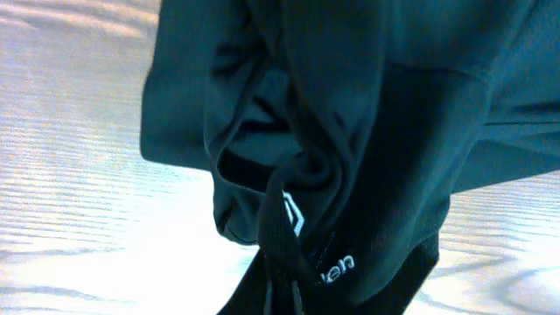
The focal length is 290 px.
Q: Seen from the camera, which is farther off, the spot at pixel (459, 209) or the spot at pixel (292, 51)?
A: spot at pixel (459, 209)
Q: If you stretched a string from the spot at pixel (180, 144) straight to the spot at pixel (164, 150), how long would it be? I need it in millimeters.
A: 15
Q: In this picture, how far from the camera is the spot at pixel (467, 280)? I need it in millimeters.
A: 292
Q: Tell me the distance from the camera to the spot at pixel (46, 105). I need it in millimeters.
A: 215
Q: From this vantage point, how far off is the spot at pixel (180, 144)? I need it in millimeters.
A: 225
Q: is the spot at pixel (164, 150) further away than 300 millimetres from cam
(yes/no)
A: No
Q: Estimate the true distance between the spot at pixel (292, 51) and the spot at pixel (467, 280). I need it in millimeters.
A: 289
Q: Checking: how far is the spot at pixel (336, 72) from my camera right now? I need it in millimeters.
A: 207
